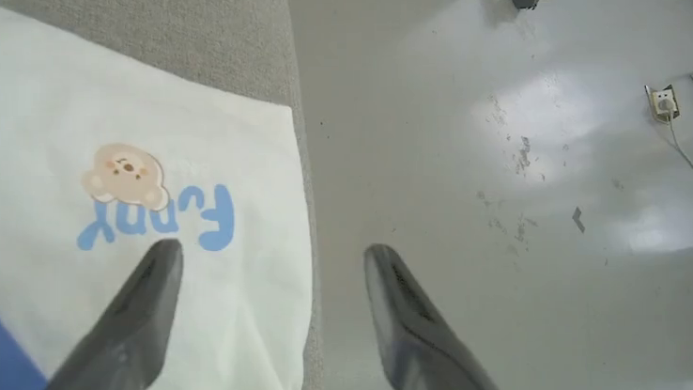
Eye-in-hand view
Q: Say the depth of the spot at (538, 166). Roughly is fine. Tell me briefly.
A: Roughly 1078 millimetres.
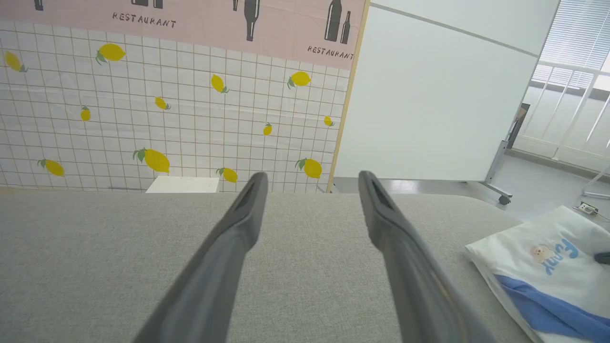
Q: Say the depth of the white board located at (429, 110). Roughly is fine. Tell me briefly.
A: Roughly 1229 millimetres.
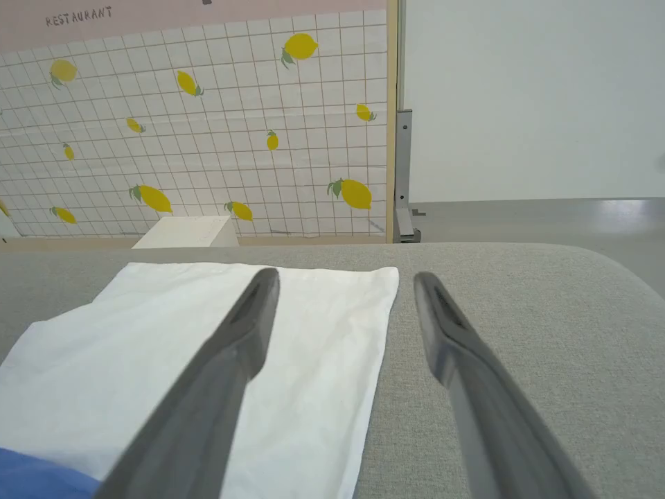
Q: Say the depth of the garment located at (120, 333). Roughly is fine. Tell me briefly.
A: Roughly 320 millimetres.
